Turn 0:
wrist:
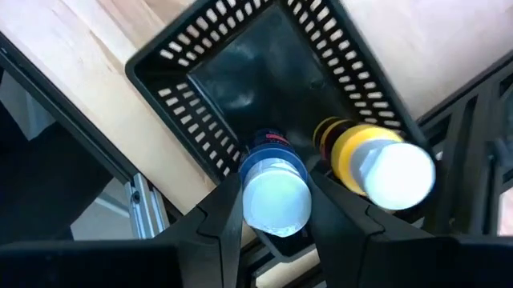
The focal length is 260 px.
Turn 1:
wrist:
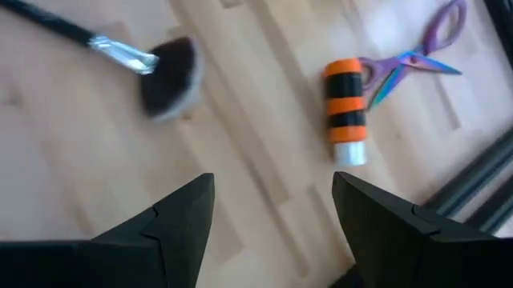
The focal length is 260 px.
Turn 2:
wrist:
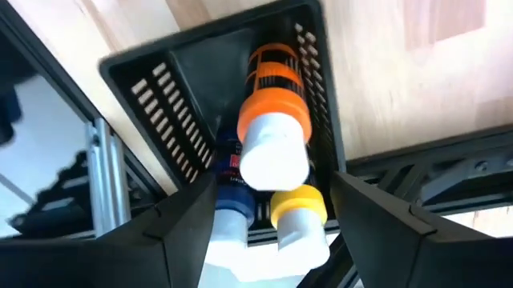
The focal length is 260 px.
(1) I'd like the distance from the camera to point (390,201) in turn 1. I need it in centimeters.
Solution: 7.7
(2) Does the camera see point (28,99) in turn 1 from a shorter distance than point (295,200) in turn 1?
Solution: Yes
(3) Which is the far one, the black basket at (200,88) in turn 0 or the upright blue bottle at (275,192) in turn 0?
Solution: black basket
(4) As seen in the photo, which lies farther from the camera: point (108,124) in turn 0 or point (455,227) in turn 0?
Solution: point (108,124) in turn 0
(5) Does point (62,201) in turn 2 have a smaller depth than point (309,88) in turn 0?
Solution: No
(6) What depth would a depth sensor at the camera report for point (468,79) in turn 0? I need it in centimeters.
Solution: 18.7
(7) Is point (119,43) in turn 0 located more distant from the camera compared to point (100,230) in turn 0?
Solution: No
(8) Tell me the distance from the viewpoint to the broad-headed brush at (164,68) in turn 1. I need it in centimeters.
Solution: 21.3
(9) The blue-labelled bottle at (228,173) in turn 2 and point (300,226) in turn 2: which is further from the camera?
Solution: blue-labelled bottle at (228,173) in turn 2
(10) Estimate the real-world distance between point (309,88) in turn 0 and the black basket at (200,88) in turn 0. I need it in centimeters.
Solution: 8.0
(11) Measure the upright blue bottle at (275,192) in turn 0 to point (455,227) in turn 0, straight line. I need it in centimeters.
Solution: 8.4
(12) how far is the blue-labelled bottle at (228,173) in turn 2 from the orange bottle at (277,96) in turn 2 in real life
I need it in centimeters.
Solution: 7.1
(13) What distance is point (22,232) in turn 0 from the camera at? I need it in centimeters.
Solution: 47.4
